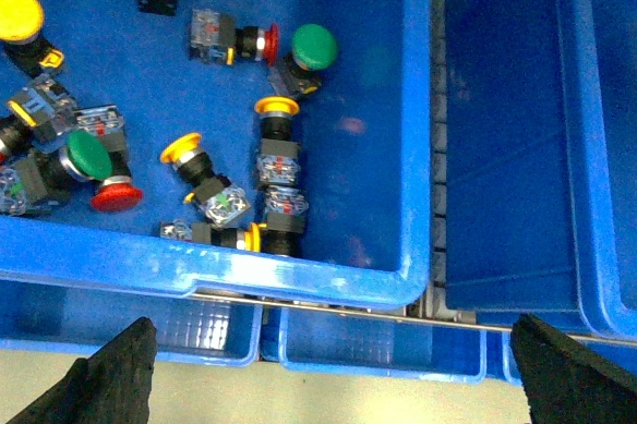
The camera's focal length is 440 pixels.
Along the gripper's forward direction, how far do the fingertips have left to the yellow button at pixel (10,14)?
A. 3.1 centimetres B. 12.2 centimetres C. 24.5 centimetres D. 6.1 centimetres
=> C
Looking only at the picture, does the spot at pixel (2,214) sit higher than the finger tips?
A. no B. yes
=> B
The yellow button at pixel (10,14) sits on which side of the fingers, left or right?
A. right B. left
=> B
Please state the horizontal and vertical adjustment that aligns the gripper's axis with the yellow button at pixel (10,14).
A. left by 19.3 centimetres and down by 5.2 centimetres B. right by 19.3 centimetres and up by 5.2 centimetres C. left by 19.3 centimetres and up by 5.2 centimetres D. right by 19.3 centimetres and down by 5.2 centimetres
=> C
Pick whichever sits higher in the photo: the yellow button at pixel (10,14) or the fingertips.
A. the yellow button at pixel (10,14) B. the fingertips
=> A
